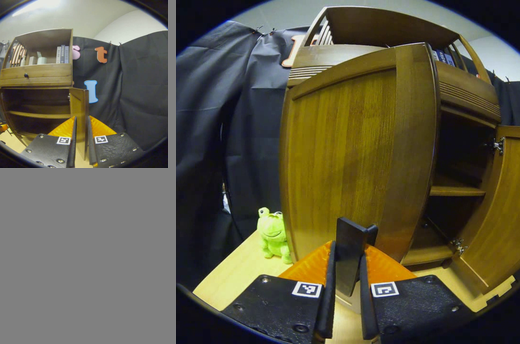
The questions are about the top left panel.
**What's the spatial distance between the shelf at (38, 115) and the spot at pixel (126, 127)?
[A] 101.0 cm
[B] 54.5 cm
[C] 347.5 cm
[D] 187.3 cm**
[A]

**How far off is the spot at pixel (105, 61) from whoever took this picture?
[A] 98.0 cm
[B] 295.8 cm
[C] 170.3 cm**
[A]

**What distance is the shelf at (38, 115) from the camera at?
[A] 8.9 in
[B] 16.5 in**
[B]

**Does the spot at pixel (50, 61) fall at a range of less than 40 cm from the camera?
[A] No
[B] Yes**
[A]

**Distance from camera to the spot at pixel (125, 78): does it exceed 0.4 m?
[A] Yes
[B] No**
[A]

